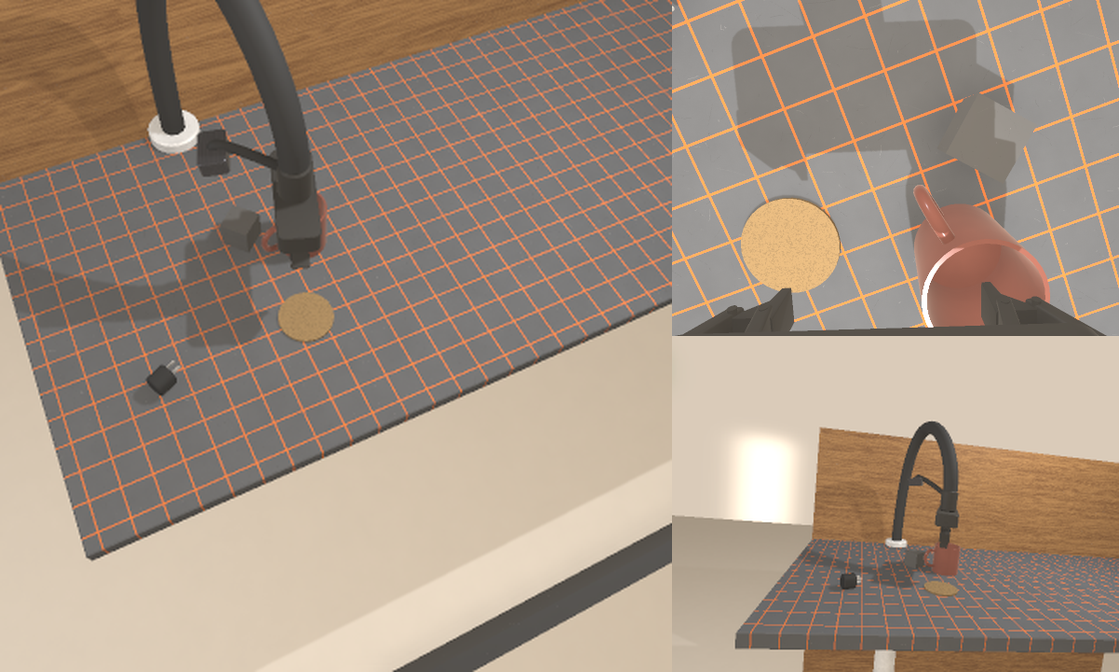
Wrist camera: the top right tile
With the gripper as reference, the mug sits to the right.
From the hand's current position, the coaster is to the left.
